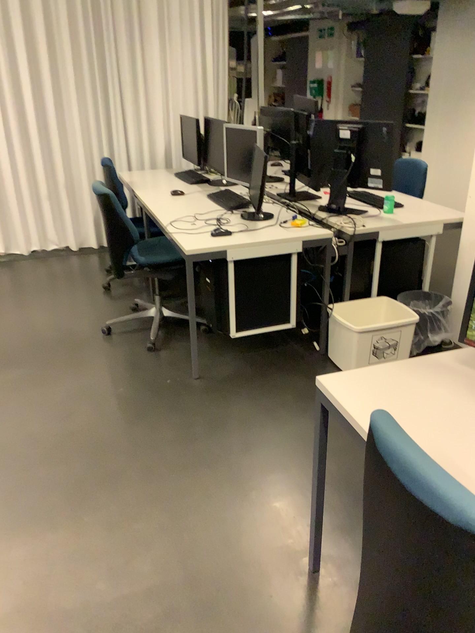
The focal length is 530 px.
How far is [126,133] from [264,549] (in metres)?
3.92

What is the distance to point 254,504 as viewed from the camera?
78.4 inches

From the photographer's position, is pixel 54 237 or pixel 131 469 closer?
pixel 131 469

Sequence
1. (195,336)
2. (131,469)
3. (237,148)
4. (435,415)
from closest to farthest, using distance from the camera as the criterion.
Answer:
(435,415), (131,469), (195,336), (237,148)

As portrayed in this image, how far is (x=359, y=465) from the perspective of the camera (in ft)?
6.97

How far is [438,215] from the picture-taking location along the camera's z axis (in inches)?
120

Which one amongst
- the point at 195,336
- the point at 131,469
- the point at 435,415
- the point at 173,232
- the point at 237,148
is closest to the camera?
the point at 435,415

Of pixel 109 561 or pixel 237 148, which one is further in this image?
pixel 237 148

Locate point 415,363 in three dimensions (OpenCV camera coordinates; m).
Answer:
(0.51, 0.15, 1.51)

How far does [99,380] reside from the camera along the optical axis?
111 inches

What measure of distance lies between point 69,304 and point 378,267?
2167 mm

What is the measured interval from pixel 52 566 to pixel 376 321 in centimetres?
184

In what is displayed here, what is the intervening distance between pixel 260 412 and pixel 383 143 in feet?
6.99

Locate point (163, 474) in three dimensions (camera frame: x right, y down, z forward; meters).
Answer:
(-0.30, 0.68, 2.16)

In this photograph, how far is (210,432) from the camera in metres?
2.41

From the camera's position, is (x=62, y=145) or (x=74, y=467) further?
(x=62, y=145)

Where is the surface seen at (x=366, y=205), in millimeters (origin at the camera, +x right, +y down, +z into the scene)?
(769, -619, 3129)

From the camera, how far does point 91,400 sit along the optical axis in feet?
8.72

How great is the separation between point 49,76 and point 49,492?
11.9 feet

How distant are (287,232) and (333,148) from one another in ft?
2.42

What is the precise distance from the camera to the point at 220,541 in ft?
6.03

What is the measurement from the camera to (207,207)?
320 cm

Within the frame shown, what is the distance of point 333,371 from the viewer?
9.45 feet
